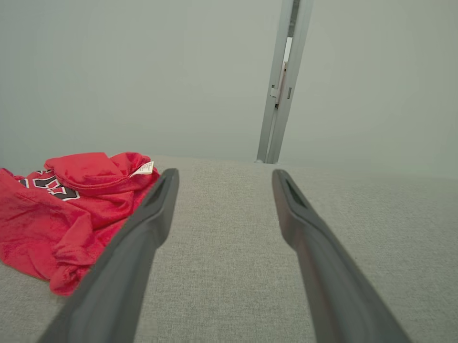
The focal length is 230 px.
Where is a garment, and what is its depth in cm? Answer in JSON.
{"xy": [56, 212], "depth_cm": 25.4}
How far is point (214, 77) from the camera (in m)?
0.719
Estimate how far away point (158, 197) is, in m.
0.087
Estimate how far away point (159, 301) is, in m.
0.215
